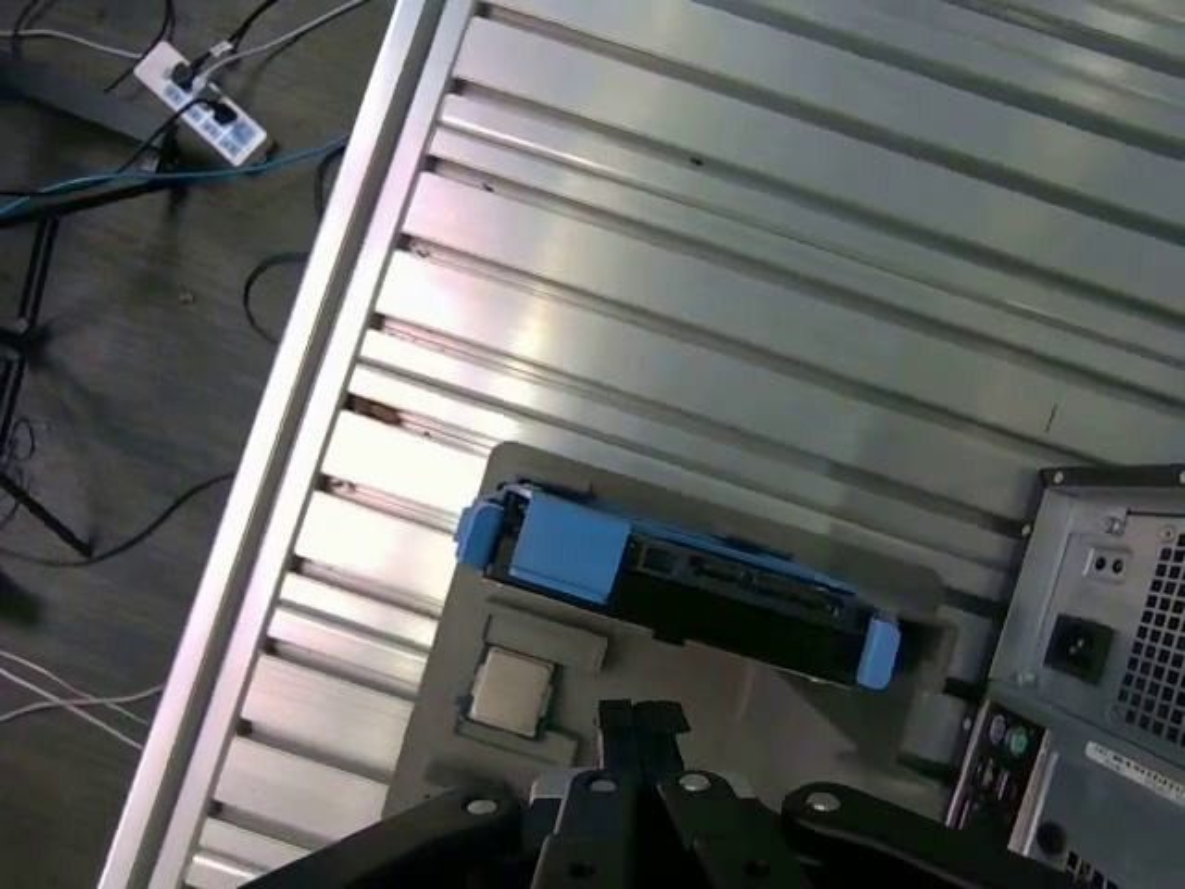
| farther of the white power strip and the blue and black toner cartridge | white power strip |
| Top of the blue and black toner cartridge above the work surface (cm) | 16.6 |
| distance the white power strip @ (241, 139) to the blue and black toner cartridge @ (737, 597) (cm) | 127.2 |
